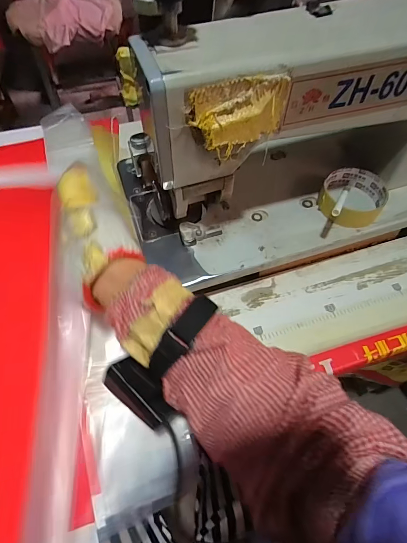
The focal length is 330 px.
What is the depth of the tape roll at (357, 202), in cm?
43.8
